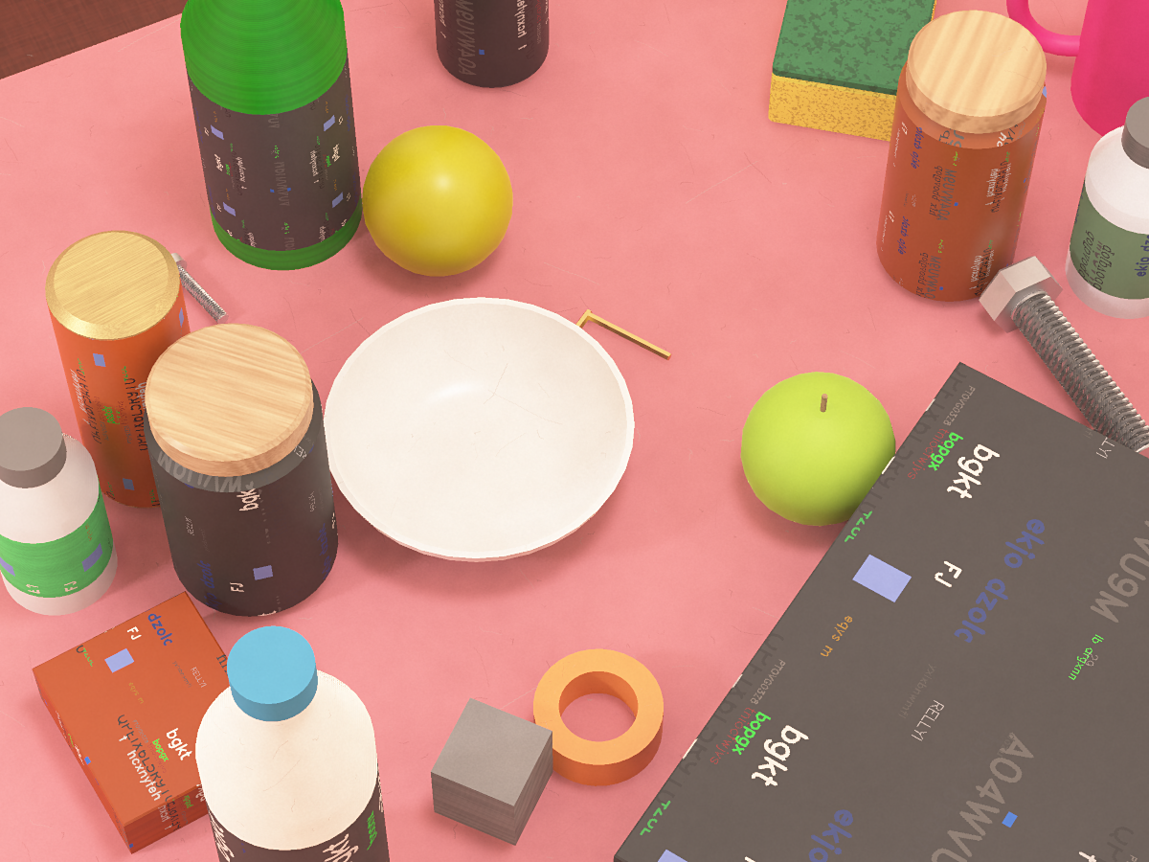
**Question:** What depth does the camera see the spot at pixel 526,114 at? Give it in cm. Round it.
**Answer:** 140 cm

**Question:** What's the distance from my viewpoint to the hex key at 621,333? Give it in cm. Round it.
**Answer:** 133 cm

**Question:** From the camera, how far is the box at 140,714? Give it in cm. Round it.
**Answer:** 120 cm

